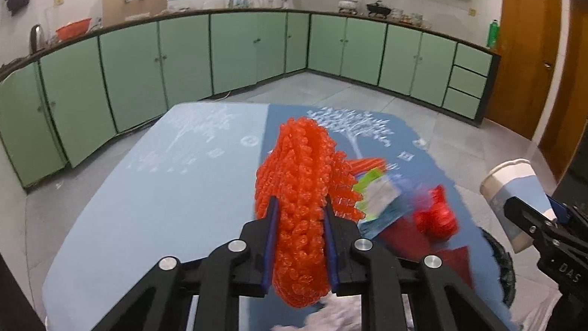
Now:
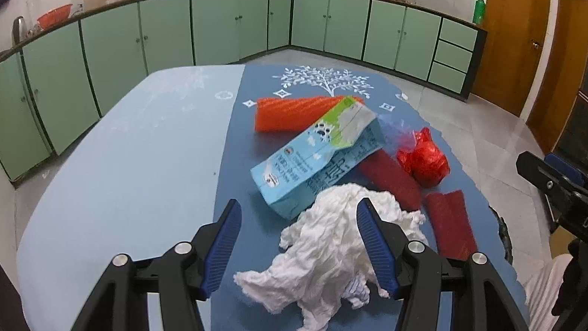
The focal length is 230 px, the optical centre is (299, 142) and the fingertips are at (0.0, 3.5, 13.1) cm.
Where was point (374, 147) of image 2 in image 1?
[395, 217]
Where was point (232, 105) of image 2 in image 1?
[259, 154]
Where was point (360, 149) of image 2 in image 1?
[383, 220]
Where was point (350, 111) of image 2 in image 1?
[376, 183]
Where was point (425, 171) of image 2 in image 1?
[438, 231]
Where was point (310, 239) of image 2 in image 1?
[340, 304]
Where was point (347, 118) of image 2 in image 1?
[373, 191]
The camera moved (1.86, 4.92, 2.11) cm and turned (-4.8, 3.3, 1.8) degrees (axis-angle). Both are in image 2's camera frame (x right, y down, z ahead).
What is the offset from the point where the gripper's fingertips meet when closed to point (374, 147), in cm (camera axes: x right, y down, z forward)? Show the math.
Same point in image 1: (395, 217)
Lens distortion: too large to triangulate
Depth ≈ 19.7 cm
Right of the camera ≈ 6.7 cm
Down from the camera ≈ 0.5 cm
From the fingertips = (right, down, depth) − fingertips = (6.7, 0.5, 19.7) − (0.0, 3.5, 13.1) = (6.7, -3.0, 6.6) cm
Between the fingers? no
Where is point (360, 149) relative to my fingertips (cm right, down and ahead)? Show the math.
Same point in image 1: (383, 220)
Lens distortion: too large to triangulate
Depth ≈ 19.3 cm
Right of the camera ≈ 5.3 cm
Down from the camera ≈ 0.6 cm
From the fingertips = (right, down, depth) − fingertips = (5.3, 0.6, 19.3) − (0.0, 3.5, 13.1) = (5.3, -2.9, 6.2) cm
Between the fingers? no
